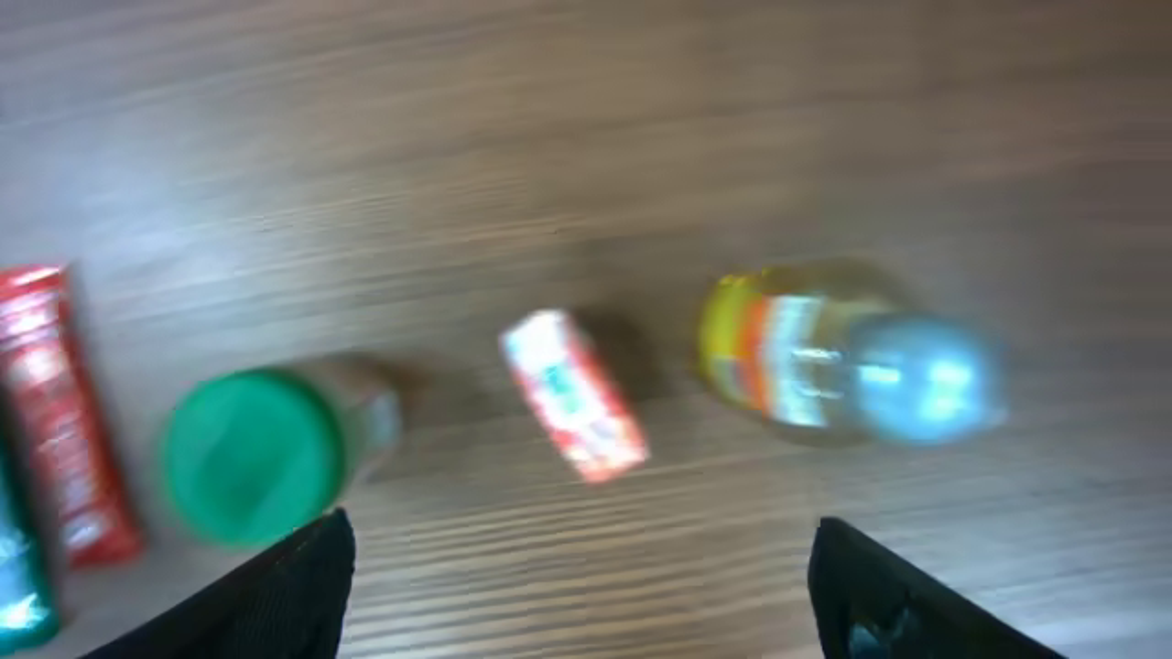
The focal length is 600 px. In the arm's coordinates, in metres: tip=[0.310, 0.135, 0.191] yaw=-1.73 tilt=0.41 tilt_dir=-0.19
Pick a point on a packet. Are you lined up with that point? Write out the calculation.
Packet: pixel (577, 420)
Spot straight below the gripper: (577, 405)
Error right in the picture: about 0.000 m
Error up in the picture: about -0.006 m
Picture right, in the arm's axes = (cos(yaw), sin(yaw)) = (cos(-1.73), sin(-1.73)) = (-0.159, -0.987)
Picture up, in the arm's axes = (-sin(yaw), cos(yaw)) = (0.987, -0.159)
Move = error right * picture right + error up * picture up = 0.000 * (-0.159, -0.987) + (-0.006) * (0.987, -0.159) = (-0.006, 0.001) m
New position = tip + move = (0.310, 0.135) + (-0.006, 0.001) = (0.304, 0.136) m
Length of the move = sqrt((-0.006)^2 + 0.001^2) = 0.006 m
Lined up (within 0.02 m)? 0.006 < 0.02, so yes
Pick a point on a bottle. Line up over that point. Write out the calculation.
Bottle: pixel (834, 357)
Spot straight below the gripper: (577, 405)
Error right in the picture: about 0.066 m
Error up in the picture: about 0.027 m
Picture right, in the arm's axes = (cos(yaw), sin(yaw)) = (cos(-1.73), sin(-1.73)) = (-0.159, -0.987)
Picture up, in the arm's axes = (-sin(yaw), cos(yaw)) = (0.987, -0.159)
Move = error right * picture right + error up * picture up = 0.066 * (-0.159, -0.987) + 0.027 * (0.987, -0.159) = (0.016, -0.069) m
New position = tip + move = (0.310, 0.135) + (0.016, -0.069) = (0.326, 0.066) m
Length of the move = sqrt(0.016^2 + (-0.069)^2) = 0.071 m
Lined up before moving (within 0.02 m)? 0.071 >= 0.02, so no
